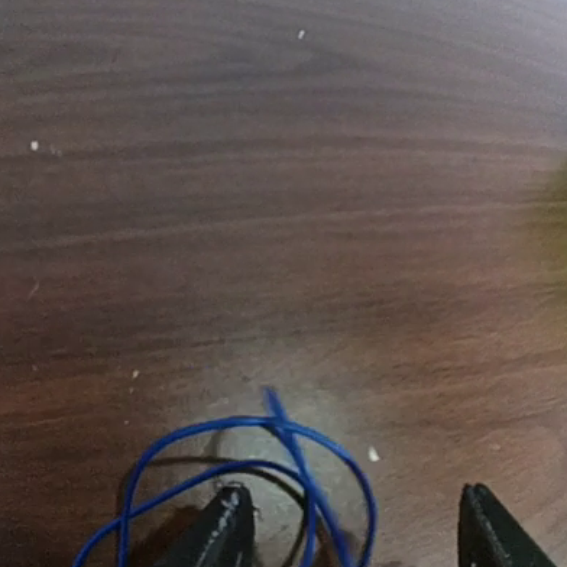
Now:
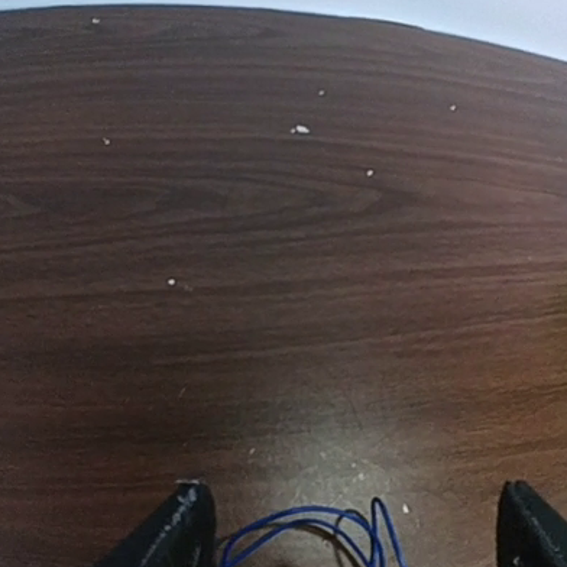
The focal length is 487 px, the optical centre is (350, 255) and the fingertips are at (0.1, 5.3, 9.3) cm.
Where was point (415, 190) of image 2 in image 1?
[358, 55]
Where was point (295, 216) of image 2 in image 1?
[205, 71]
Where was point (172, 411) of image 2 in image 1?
[20, 318]
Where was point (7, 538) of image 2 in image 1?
out of view
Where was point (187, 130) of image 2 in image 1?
out of view
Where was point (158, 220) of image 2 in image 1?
[29, 77]
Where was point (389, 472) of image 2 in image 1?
[345, 400]
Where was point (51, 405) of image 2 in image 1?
out of view
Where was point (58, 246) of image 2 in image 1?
out of view
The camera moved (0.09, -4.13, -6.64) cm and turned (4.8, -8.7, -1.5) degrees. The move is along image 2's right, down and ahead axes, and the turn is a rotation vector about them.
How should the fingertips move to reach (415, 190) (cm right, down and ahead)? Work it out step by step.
Match in image 1: (358, 55)
Lens distortion: too large to triangulate
Estimated depth ≈ 31.0 cm
Right of the camera = (x - centre x) × depth / focal length = (415 - 350) × 31.0 / 487 = 4.1 cm
Down from the camera = (y - centre y) × depth / focal length = (190 - 255) × 31.0 / 487 = -4.1 cm
Offset = (right, down, depth) - fingertips = (4.1, -4.1, 31.0) - (0.1, 5.3, 9.3) = (4.0, -9.4, 21.7) cm
Between the fingers? no
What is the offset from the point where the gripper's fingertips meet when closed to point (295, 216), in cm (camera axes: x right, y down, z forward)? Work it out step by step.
Match in image 1: (205, 71)
Lens distortion: too large to triangulate
Estimated depth ≈ 27.3 cm
Right of the camera = (x - centre x) × depth / focal length = (295 - 350) × 27.3 / 487 = -3.1 cm
Down from the camera = (y - centre y) × depth / focal length = (216 - 255) × 27.3 / 487 = -2.2 cm
Offset = (right, down, depth) - fingertips = (-3.1, -2.2, 27.3) - (0.1, 5.3, 9.3) = (-3.2, -7.5, 18.0) cm
Between the fingers? no
